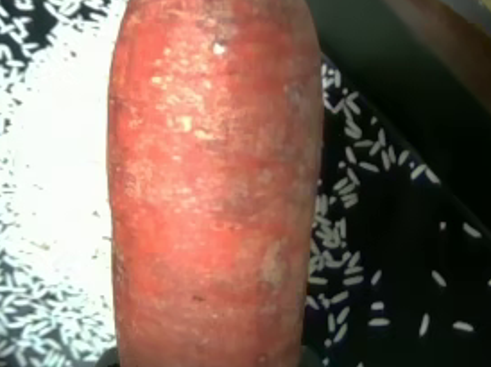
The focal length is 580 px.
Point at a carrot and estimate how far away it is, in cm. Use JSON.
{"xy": [214, 93], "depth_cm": 6.3}
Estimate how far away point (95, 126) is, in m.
0.21
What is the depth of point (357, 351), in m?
0.20
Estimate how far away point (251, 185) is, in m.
0.07
